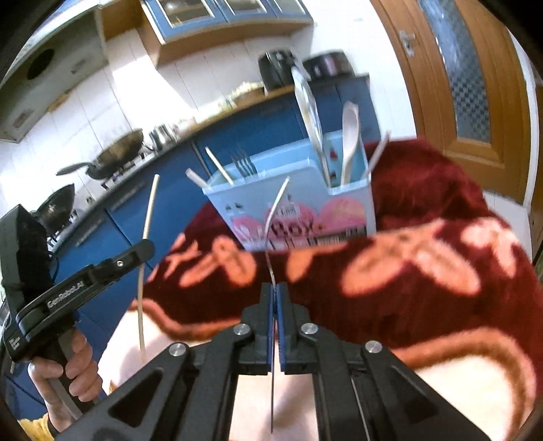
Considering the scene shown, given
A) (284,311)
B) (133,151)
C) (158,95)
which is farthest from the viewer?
(158,95)

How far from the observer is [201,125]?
1.989 ft

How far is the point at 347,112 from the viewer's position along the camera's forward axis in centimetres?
17.5

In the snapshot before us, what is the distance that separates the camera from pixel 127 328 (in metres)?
0.259

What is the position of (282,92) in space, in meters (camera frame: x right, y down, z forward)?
(0.044, -0.606, 0.728)

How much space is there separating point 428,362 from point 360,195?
0.540 feet

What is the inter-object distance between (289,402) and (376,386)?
0.104 meters

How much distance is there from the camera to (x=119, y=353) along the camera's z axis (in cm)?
21.8

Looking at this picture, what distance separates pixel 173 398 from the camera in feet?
0.150

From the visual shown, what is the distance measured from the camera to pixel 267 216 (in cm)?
23.5

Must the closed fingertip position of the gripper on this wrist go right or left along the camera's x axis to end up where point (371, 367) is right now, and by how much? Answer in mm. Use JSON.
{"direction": "right", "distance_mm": 33}

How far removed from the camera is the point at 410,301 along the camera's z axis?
139 mm

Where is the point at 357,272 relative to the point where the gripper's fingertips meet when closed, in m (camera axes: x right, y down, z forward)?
(0.083, -0.001, 0.060)

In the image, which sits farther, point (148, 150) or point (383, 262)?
point (148, 150)

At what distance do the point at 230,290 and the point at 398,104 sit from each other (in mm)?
1493

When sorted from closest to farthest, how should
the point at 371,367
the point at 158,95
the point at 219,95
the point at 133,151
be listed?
the point at 371,367 < the point at 133,151 < the point at 158,95 < the point at 219,95

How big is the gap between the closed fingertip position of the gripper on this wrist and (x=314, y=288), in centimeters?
8.0

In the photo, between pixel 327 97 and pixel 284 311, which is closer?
pixel 284 311

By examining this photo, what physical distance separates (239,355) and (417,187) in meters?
0.301

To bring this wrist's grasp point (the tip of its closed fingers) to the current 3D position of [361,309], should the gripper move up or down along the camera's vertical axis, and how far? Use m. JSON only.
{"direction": "down", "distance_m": 0.026}

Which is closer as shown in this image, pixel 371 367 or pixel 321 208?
pixel 371 367

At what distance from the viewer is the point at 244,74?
107.6cm

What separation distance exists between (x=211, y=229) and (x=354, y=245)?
0.920 ft

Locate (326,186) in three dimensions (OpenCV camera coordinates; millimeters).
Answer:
(52, -47, 192)

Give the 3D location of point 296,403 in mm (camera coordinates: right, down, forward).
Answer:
(18, 124, 115)

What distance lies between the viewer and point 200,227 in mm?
424
